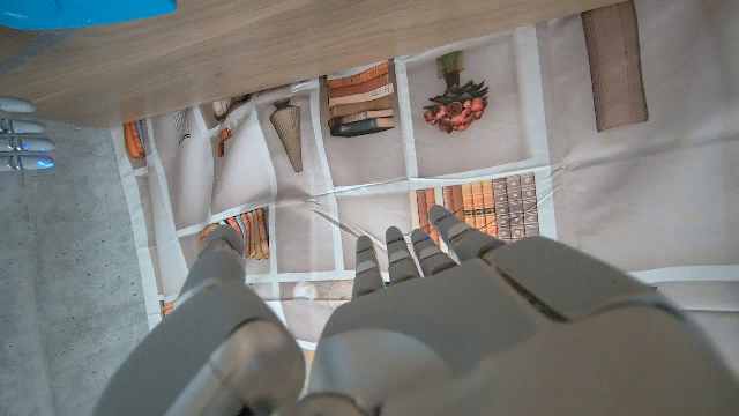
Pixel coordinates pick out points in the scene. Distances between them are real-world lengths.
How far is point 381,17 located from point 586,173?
0.34m

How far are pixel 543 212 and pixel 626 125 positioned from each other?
0.445ft

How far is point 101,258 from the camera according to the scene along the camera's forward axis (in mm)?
743

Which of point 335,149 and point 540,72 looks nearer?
point 540,72

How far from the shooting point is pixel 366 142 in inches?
18.50

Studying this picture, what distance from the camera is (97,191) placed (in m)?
0.74

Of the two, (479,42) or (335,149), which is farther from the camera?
(335,149)

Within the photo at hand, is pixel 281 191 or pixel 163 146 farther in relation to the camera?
pixel 163 146

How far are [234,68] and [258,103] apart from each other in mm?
95

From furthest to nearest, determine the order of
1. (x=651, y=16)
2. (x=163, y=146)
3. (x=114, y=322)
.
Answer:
(x=114, y=322), (x=163, y=146), (x=651, y=16)

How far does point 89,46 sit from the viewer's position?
0.37m

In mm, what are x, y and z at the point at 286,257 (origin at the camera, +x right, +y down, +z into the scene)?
(-164, 84, 547)

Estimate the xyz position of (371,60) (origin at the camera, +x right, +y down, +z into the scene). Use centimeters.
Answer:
(1.3, -24.4, 44.6)

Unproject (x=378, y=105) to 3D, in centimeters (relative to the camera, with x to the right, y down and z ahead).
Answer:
(2.6, -17.9, 46.2)

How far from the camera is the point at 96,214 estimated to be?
2.420 feet

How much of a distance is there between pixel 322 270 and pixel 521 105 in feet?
1.41

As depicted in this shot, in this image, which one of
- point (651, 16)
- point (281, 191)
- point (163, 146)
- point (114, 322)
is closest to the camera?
point (651, 16)

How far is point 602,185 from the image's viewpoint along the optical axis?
0.34 m

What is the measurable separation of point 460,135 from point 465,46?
12.4 centimetres

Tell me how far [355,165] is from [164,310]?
0.74 metres

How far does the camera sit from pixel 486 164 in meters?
0.40

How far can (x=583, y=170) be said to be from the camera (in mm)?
353

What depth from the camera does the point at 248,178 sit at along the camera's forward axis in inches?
23.41
